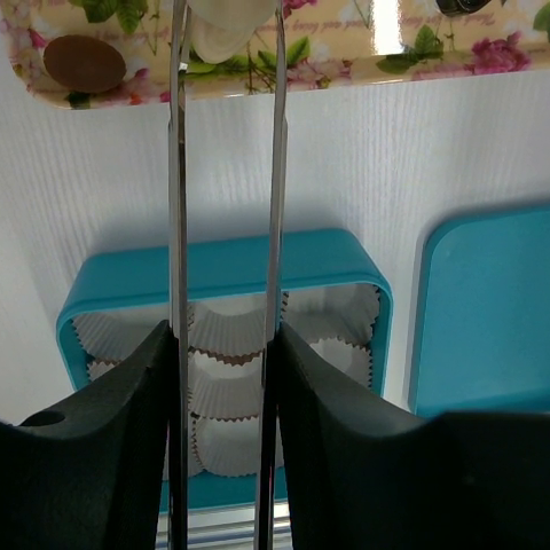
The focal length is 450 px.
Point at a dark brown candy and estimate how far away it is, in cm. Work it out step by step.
Location: (84, 63)
Edges: (45, 64), (125, 64)
Apparent span = 125 - 45 = 80 px
Physical span ≈ 3.6 cm
Distance from the camera = focal length · physical span / apparent span = 450 · 3.6 / 80 = 20.2 cm
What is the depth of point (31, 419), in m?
0.069
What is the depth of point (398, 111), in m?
0.246
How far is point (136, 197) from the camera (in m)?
0.262
